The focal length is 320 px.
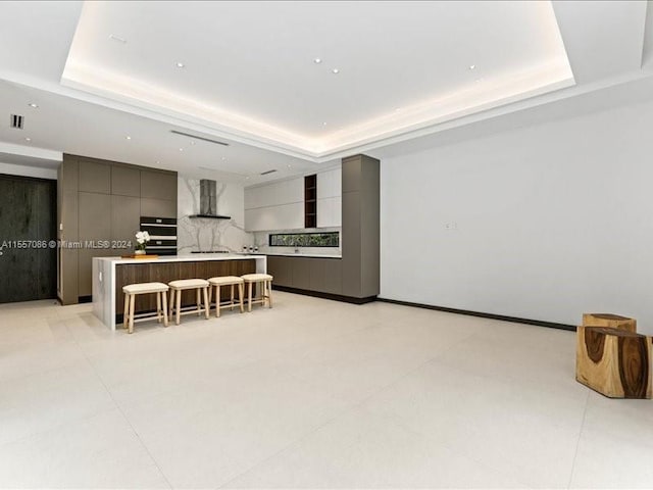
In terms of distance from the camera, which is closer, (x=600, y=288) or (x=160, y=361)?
(x=160, y=361)

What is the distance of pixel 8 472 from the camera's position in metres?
1.62

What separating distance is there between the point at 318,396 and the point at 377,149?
444cm

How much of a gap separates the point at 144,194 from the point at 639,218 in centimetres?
836

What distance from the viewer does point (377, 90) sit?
14.0 ft

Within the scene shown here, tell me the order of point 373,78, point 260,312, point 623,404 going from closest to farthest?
point 623,404 < point 373,78 < point 260,312

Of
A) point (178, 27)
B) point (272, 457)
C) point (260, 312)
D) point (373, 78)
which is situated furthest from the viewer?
point (260, 312)

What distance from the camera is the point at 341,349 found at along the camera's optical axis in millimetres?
3543

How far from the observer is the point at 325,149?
21.2ft

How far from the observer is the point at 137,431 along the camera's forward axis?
1.98m

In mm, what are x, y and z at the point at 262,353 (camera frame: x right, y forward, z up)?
(-675, 3393, -1151)

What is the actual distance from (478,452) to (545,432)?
0.56 meters

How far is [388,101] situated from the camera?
464 cm

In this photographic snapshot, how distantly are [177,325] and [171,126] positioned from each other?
9.25 feet

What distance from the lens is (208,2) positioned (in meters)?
2.63

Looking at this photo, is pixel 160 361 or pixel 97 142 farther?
pixel 97 142

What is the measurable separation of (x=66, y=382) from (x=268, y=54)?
3593 mm

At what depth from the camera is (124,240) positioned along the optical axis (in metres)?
6.68

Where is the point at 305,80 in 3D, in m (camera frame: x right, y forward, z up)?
(-0.26, 3.93, 2.02)

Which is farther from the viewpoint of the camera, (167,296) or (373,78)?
(167,296)

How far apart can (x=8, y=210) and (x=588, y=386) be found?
30.8 feet

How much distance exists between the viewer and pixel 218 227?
8859 mm

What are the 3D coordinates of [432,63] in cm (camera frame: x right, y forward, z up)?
(119, 362, 205)
